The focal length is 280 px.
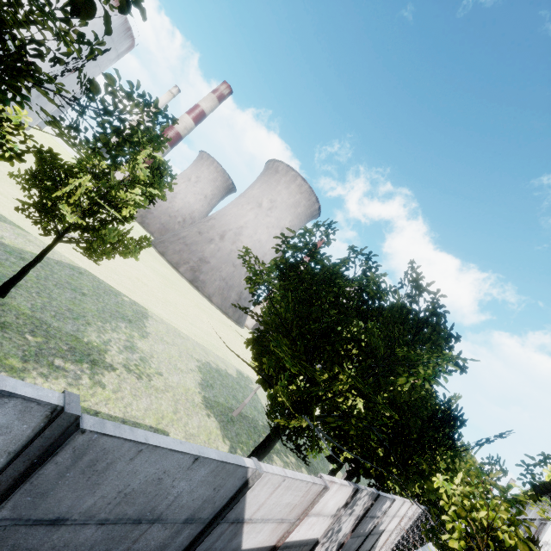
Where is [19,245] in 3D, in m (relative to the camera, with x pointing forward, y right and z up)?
(13.40, -12.46, 1.44)

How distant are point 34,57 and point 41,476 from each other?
5.64 metres

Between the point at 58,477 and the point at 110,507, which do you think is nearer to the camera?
the point at 58,477

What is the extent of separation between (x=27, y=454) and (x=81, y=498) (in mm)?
725

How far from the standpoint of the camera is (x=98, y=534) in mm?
2791

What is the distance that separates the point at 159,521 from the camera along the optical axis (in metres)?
3.26

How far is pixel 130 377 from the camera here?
11383 millimetres

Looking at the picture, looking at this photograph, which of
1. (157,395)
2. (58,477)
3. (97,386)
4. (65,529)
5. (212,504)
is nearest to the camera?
(58,477)

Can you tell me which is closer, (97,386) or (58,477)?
(58,477)

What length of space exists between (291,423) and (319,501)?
7.56ft

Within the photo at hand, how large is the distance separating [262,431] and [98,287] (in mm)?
14217

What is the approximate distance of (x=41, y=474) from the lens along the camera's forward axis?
85.6 inches

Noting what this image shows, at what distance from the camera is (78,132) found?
226 inches

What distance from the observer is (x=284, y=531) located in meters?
5.70

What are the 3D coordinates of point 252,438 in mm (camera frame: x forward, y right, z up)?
(16312, -1351, -9660)

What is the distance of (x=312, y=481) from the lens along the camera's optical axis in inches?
213

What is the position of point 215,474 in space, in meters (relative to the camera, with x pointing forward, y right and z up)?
(3.49, -0.76, -2.52)

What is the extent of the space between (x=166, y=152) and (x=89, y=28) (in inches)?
1236

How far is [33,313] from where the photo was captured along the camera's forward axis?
9.84 metres

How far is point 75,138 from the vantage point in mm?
5812

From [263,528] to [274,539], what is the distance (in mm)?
937

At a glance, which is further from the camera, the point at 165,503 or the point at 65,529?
the point at 165,503

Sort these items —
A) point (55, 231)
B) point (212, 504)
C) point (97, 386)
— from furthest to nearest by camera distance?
point (55, 231), point (97, 386), point (212, 504)
